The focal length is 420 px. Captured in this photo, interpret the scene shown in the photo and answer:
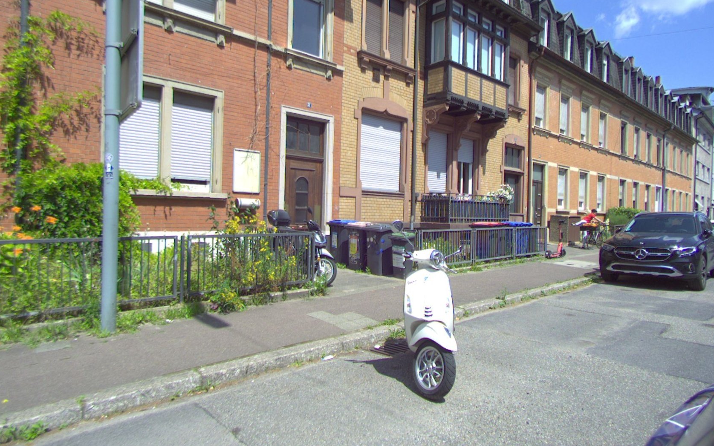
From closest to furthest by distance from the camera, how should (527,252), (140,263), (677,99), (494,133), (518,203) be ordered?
(140,263), (527,252), (494,133), (518,203), (677,99)

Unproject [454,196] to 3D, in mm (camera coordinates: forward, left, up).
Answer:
(14077, -3193, 852)

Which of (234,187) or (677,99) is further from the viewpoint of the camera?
(677,99)

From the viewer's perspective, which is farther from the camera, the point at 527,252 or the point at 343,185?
the point at 527,252

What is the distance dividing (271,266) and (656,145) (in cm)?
3111

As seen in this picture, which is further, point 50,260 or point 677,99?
point 677,99

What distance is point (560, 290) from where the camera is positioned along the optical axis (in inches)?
345

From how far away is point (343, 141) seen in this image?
10.8 m

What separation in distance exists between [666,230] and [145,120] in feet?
37.8

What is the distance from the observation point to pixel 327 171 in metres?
10.5

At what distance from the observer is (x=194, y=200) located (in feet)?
26.7

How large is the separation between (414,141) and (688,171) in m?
34.0

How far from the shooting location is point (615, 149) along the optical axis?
23641 millimetres

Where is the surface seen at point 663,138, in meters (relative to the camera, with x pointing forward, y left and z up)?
(30.15, -21.18, 5.67)

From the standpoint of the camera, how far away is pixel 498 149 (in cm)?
1578

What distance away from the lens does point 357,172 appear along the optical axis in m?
11.1

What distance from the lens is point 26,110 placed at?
6.23 m

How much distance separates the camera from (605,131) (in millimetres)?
23211

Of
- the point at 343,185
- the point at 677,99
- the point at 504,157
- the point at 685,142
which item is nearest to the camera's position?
the point at 343,185

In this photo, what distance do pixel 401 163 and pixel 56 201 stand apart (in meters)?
8.69

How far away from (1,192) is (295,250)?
4582mm

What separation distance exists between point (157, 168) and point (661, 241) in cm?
1034

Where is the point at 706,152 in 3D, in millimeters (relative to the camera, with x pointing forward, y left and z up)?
(41513, -33157, 6486)
